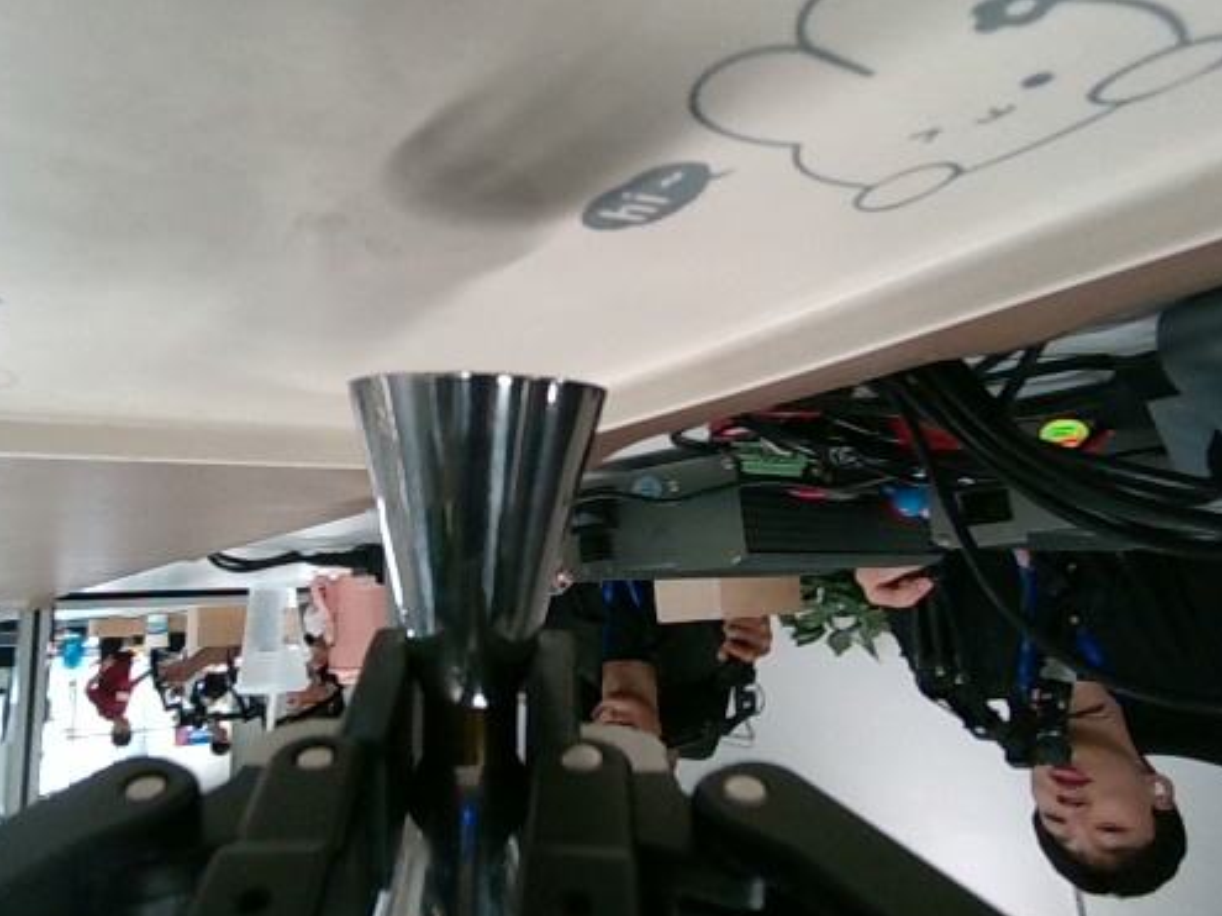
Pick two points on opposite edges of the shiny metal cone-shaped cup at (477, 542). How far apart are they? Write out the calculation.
Actual size ≈ 4.9 cm
Opposite edges: (477, 376), (477, 707)
Apparent size = 707 - 376 = 331 px
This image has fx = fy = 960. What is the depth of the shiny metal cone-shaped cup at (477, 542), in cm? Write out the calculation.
Depth = focal length · actual size / apparent size = 960 · 4.9 / 331 = 14.2 cm
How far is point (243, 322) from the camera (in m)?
0.215
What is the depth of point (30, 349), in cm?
22.3
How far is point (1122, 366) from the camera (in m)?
0.327
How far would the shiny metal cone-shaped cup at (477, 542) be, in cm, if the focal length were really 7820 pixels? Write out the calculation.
Depth = focal length · actual size / apparent size = 7820 · 4.9 / 331 = 115.8 cm
